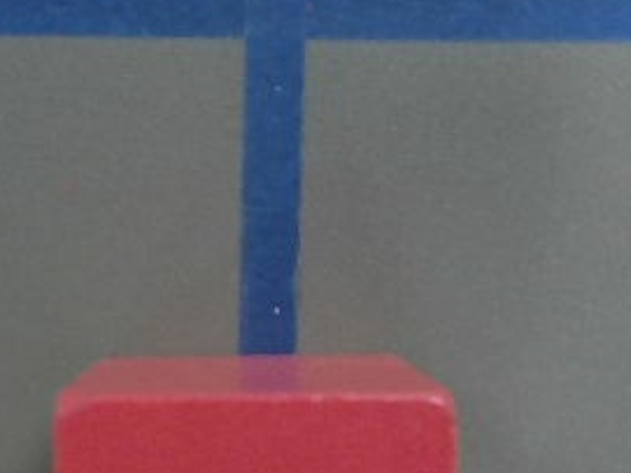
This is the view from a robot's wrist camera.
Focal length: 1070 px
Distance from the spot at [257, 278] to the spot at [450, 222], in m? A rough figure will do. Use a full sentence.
The estimated distance from the spot at [257, 278] to the spot at [450, 222] is 0.03 m.
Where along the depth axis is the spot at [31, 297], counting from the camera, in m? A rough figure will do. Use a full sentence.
The spot at [31, 297] lies at roughly 0.18 m from the camera.
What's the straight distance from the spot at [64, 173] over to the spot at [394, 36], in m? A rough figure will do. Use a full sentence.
Taking depth into account, the spot at [64, 173] and the spot at [394, 36] are 0.06 m apart.
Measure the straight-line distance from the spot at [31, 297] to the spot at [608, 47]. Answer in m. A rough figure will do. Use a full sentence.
The estimated distance from the spot at [608, 47] to the spot at [31, 297] is 0.11 m.
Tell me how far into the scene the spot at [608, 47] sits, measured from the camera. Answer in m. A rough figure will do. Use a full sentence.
The depth of the spot at [608, 47] is 0.19 m.
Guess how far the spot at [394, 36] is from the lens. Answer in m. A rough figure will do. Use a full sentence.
The camera is separated from the spot at [394, 36] by 0.18 m.
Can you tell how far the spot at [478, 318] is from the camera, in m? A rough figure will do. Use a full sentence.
The spot at [478, 318] lies at roughly 0.19 m from the camera.
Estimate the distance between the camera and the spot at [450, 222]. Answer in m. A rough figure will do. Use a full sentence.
The spot at [450, 222] has a depth from the camera of 0.19 m.
